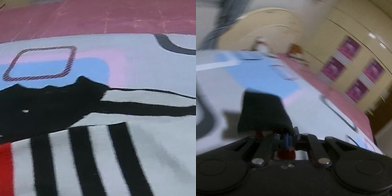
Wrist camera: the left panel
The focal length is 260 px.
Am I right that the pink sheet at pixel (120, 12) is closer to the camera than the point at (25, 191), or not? No
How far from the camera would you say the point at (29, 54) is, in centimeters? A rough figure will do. 47
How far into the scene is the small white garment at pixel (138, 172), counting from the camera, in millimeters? 227
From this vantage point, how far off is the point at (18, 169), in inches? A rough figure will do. 9
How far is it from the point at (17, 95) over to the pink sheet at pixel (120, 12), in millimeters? 1255
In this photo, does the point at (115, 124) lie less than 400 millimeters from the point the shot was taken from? Yes
